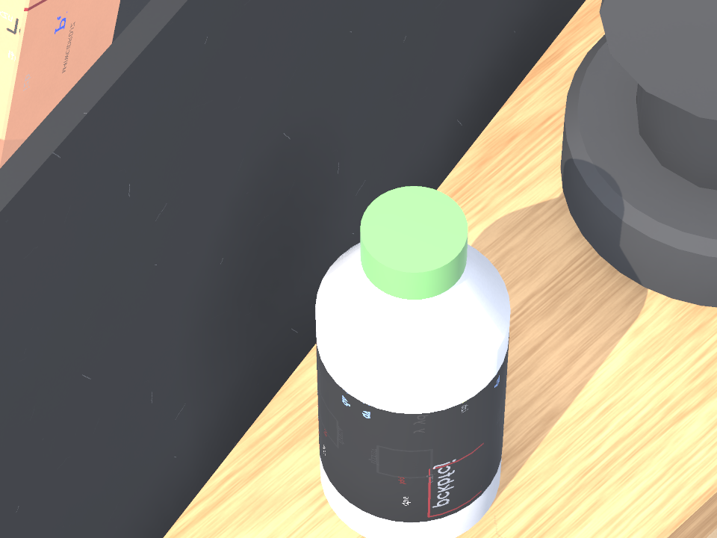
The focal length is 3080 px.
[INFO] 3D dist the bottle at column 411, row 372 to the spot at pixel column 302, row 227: 7.9 cm
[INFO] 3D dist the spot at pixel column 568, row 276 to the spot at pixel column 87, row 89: 27.6 cm
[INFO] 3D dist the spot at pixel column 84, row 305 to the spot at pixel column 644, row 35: 19.7 cm
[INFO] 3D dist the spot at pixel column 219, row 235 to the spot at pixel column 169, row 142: 6.5 cm
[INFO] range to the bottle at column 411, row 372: 86.8 cm
